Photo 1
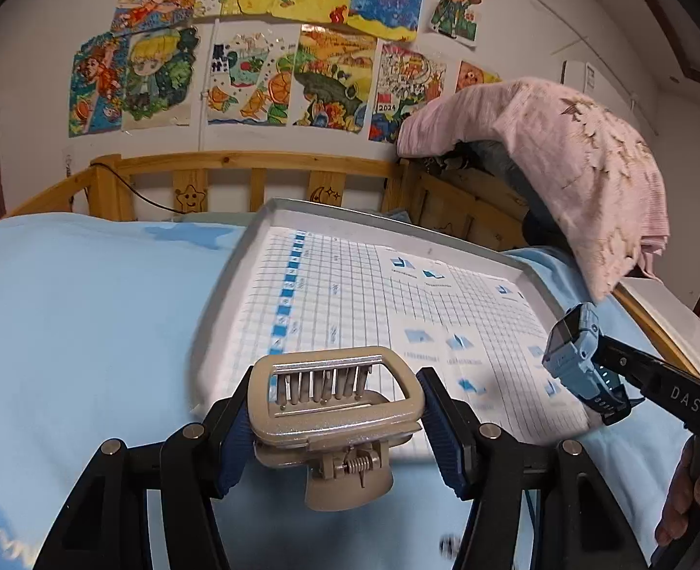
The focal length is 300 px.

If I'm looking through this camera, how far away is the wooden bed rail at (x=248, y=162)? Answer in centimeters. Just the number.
84.6

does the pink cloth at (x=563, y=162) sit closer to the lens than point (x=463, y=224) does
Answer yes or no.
Yes.

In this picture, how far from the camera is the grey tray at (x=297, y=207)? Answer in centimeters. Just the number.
31.7

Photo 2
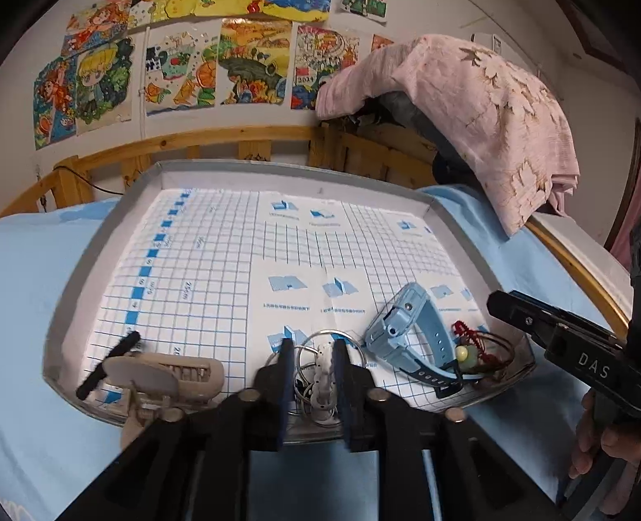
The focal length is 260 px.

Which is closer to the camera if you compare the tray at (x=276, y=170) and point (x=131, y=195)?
point (x=131, y=195)

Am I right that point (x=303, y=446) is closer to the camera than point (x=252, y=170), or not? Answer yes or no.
Yes.

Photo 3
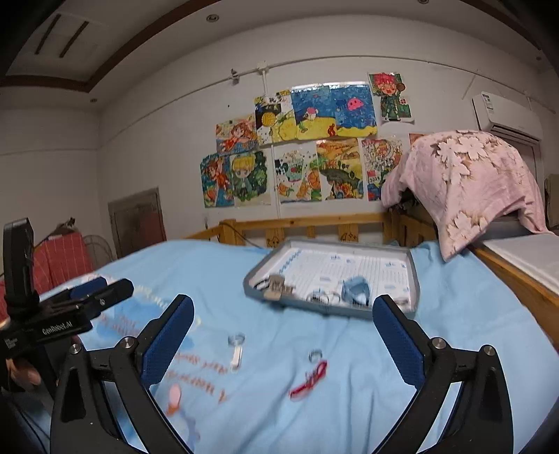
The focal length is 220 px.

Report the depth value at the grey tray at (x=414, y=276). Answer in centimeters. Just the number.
38.9

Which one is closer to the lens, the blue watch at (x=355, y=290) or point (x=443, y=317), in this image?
point (x=443, y=317)

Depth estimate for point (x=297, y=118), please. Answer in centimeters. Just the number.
118.8

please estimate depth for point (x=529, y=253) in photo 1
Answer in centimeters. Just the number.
43.1

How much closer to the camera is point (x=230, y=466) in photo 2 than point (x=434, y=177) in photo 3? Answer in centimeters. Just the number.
44.6

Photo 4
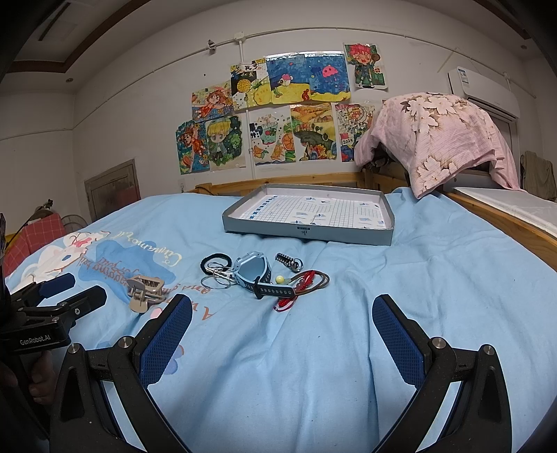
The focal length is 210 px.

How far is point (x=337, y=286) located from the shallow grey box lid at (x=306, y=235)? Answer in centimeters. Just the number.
15.8

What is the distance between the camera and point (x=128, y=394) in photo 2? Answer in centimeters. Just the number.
7.1

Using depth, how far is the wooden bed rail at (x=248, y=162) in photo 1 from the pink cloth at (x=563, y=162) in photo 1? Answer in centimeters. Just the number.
84.1

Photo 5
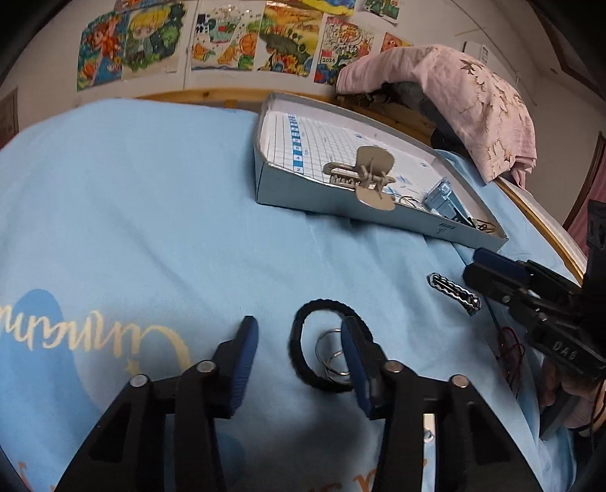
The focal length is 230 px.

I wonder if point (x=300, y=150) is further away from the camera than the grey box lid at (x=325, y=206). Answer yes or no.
Yes.

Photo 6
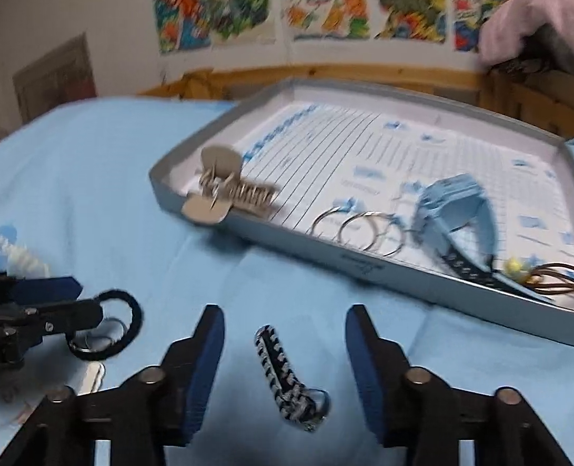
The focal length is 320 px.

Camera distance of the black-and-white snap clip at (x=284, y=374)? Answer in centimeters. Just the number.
14.0

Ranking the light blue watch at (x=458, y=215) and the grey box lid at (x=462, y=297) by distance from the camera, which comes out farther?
light blue watch

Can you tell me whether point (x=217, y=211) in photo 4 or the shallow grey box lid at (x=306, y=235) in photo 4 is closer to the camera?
shallow grey box lid at (x=306, y=235) in photo 4

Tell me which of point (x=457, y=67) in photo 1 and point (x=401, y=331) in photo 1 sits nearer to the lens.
point (x=401, y=331) in photo 1

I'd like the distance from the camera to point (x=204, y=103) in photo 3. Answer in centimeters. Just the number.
130.6

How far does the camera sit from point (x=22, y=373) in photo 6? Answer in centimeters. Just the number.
14.5

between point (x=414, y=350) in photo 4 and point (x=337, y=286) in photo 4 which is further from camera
point (x=337, y=286) in photo 4

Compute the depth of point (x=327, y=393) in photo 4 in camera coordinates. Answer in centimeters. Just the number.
12.8

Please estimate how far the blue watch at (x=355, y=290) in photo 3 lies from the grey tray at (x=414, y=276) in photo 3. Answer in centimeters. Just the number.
14.4

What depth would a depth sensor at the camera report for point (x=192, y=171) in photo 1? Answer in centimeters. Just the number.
80.3

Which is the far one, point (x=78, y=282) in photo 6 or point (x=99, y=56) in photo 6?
point (x=99, y=56) in photo 6

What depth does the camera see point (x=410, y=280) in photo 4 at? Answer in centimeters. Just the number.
21.8

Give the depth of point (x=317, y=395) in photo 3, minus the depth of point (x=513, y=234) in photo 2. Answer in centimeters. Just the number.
-6.6

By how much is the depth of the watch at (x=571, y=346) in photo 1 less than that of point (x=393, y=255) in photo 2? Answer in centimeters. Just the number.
11.6

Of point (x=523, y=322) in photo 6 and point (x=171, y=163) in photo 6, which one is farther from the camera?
point (x=171, y=163) in photo 6

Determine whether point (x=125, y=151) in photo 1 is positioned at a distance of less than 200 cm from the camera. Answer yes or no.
Yes.

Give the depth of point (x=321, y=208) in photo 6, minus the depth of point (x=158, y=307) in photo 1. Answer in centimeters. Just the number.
5.9

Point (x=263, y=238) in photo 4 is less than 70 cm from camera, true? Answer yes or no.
Yes.

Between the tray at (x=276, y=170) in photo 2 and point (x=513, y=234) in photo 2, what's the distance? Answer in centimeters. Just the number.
31.0

